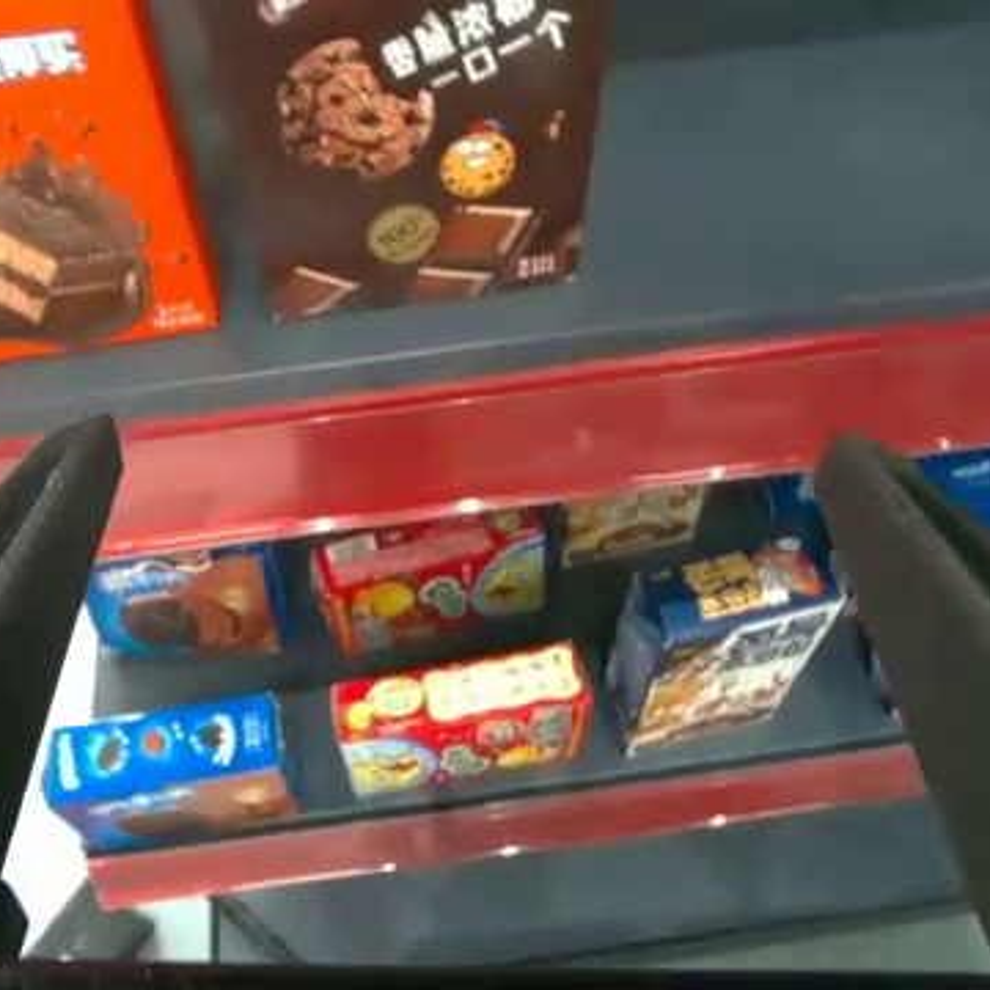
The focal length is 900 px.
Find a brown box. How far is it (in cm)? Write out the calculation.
Location: (411, 105)
Edges: (240, 159), (589, 159)
Span in the image = 589 - 240 = 349 px
True span: about 8.5 cm
Distance from the camera = focal length * true span / span in the image = 900 * 8.5 / 349 = 21.9 cm
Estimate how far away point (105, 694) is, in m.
0.62
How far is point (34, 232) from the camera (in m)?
0.22
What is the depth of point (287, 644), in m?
0.64
